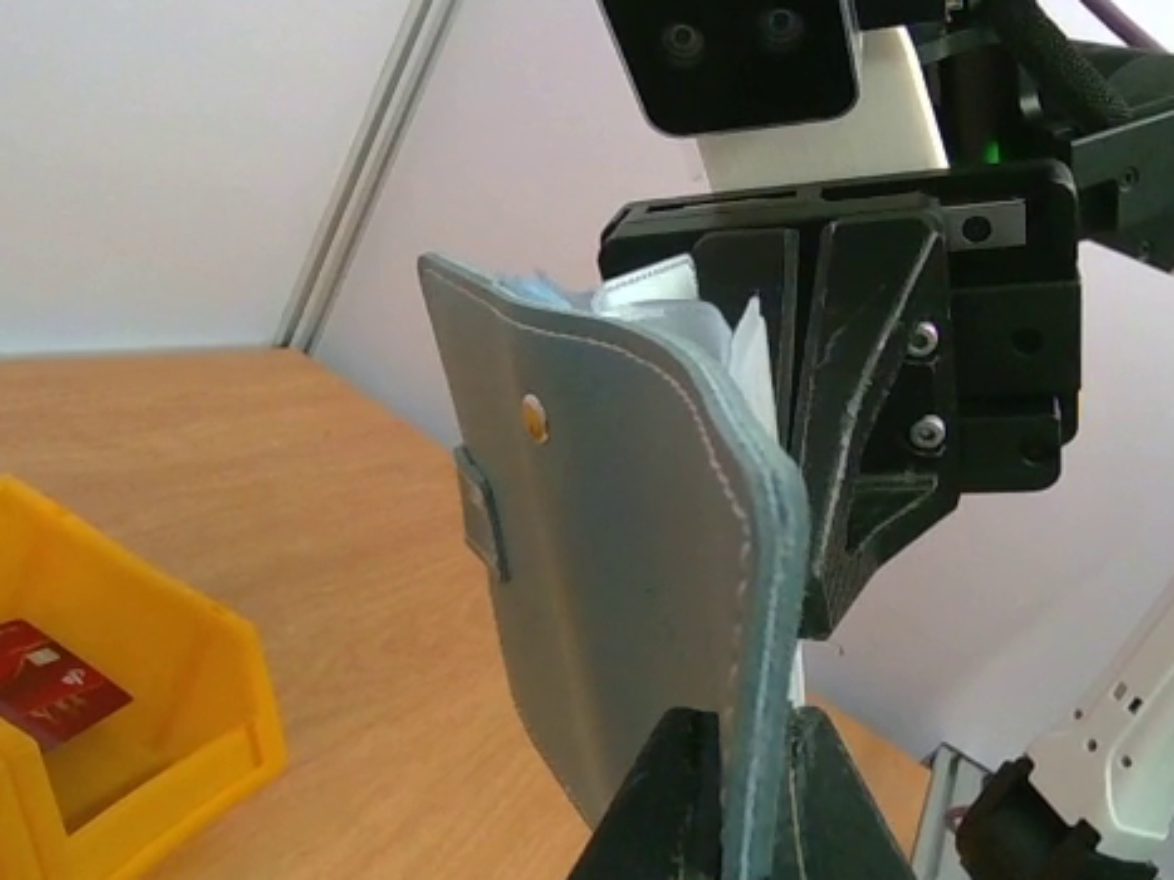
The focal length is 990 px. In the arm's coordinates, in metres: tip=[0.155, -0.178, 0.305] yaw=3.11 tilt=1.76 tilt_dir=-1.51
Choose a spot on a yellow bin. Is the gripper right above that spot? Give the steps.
Yellow bin: at (194, 660)
Spot straight below the gripper: below the image
Error right in the image ≈ -0.152 m
Error up in the image ≈ 0.304 m
Image right, in the arm's axes = (cos(yaw), sin(yaw)) = (cos(3.11), sin(3.11)) = (-1.000, 0.032)
Image up, in the arm's axes = (-sin(yaw), cos(yaw)) = (-0.032, -1.000)
Move = error right × image right + error up × image up = -0.152 × (-1.000, 0.032) + 0.304 × (-0.032, -1.000) = (0.142, -0.309) m
Goal = tip + move = (0.155, -0.178) + (0.142, -0.309) = (0.297, -0.487) m
Distance to move = √(0.142² + (-0.309)²) = 0.340 m
Lined up (within 0.02 m)? 0.340 ≥ 0.02, so no
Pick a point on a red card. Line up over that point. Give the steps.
Red card: at (26, 677)
Spot straight below the gripper: below the image
Error right in the image ≈ -0.207 m
Error up in the image ≈ 0.284 m
Image right, in the arm's axes = (cos(yaw), sin(yaw)) = (cos(3.11), sin(3.11)) = (-1.000, 0.032)
Image up, in the arm's axes = (-sin(yaw), cos(yaw)) = (-0.032, -1.000)
Move = error right × image right + error up × image up = -0.207 × (-1.000, 0.032) + 0.284 × (-0.032, -1.000) = (0.198, -0.291) m
Goal = tip + move = (0.155, -0.178) + (0.198, -0.291) = (0.353, -0.469) m
Distance to move = √(0.198² + (-0.291)²) = 0.352 m
Lined up before moving (within 0.02 m)? 0.352 ≥ 0.02, so no
